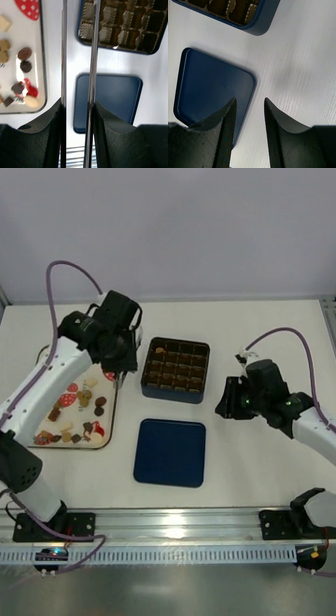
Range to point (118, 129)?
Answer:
Roughly 0.069 m.
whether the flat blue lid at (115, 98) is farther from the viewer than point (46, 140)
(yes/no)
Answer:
Yes.
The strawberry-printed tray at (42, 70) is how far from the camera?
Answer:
Roughly 0.337 m.
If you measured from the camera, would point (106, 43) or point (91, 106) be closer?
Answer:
Point (91, 106).
